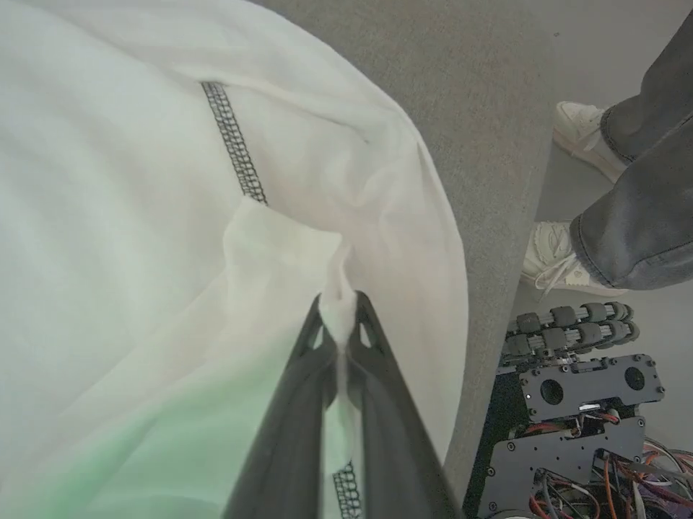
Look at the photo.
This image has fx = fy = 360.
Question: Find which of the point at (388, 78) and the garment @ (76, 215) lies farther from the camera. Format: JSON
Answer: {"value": "point at (388, 78)"}

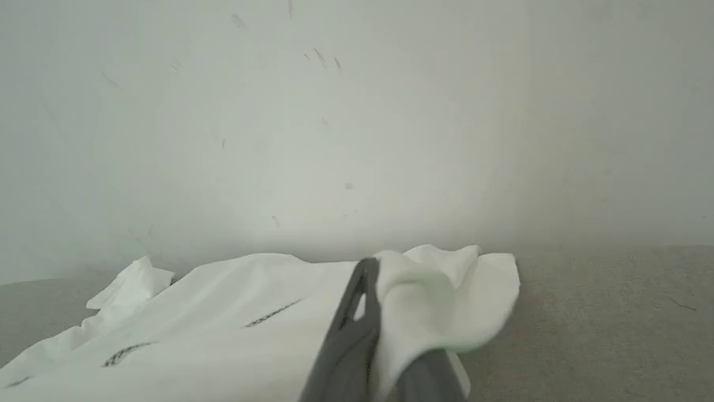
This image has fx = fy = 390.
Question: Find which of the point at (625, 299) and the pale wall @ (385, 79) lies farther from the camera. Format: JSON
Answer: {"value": "pale wall @ (385, 79)"}

